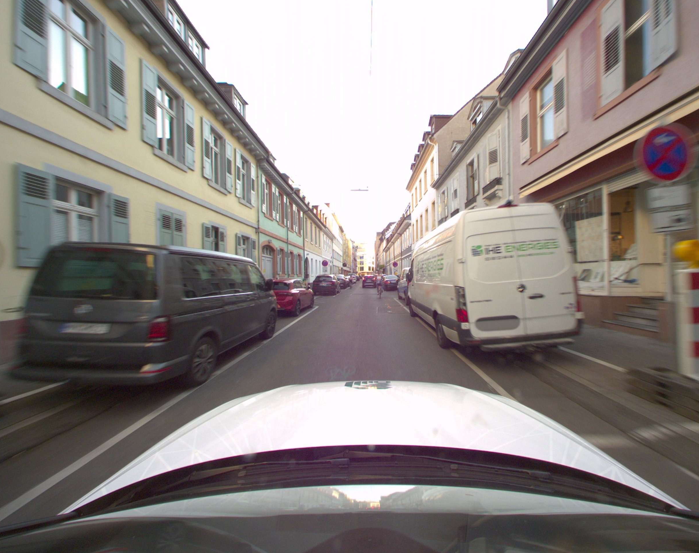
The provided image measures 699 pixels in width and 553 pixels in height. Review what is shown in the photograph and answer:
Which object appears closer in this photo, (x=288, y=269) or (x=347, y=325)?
(x=347, y=325)

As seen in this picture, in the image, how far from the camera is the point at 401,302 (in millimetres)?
15387

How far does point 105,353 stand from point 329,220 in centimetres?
4750

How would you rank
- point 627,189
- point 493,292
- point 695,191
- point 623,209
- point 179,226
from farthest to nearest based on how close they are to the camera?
point 179,226
point 623,209
point 627,189
point 695,191
point 493,292

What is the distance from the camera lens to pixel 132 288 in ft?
11.8

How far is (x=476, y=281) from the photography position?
14.2ft

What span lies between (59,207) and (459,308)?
8.00m

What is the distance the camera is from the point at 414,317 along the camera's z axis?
982cm

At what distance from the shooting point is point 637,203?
6171 mm

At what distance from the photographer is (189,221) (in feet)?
32.5

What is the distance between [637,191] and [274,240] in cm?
1710

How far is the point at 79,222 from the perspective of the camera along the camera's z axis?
6.46 metres

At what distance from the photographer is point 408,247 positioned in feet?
119

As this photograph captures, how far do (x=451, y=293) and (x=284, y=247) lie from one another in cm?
1759

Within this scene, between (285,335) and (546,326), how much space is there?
5826 mm

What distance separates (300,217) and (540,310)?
78.1 feet

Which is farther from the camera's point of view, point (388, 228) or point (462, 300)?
point (388, 228)

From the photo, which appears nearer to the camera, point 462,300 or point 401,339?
point 462,300

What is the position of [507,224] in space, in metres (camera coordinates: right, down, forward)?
(2.55, -0.82, 4.34)

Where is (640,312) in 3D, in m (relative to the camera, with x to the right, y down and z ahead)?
(6.47, 0.78, 5.84)

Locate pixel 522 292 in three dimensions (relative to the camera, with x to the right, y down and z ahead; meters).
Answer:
(2.73, 0.25, 4.22)

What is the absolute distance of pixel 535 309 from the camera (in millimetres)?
4214

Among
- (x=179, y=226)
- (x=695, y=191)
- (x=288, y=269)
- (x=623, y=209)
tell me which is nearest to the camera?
(x=695, y=191)
